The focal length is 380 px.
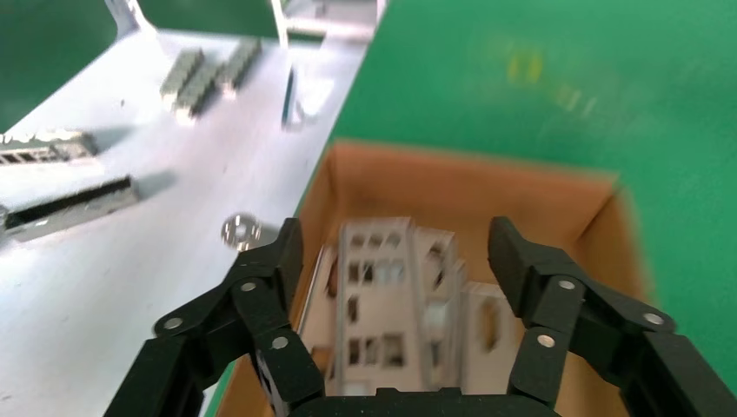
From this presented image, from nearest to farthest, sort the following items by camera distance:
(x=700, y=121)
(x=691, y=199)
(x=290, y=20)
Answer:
(x=691, y=199) → (x=700, y=121) → (x=290, y=20)

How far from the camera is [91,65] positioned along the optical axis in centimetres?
60.2

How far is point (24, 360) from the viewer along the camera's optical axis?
1.083ft

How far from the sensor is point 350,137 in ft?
1.113

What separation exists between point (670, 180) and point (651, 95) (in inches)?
4.32

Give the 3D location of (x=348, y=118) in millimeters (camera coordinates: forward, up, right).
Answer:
(355, 89, -19)

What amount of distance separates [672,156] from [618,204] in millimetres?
149

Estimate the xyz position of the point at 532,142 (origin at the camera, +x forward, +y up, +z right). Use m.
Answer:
(0.326, 0.061, 0.141)

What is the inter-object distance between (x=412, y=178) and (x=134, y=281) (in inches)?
11.85

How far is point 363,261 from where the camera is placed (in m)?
0.236

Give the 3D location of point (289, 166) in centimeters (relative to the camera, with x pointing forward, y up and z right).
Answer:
(46.0, 5.7, -9.7)

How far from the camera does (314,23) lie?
145.0cm

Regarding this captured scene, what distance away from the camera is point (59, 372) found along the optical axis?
1.057 ft

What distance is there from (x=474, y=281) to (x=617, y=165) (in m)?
0.165

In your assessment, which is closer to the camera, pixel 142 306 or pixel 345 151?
pixel 345 151

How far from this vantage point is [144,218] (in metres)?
0.418

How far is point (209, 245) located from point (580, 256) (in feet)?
1.115

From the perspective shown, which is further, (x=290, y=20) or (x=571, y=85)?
(x=290, y=20)

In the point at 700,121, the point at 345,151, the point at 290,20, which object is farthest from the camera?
the point at 290,20

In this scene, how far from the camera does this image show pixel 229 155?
47.4 cm

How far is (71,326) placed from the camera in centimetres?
34.6

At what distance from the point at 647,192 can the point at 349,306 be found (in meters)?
0.249

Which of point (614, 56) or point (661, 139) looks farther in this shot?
point (614, 56)
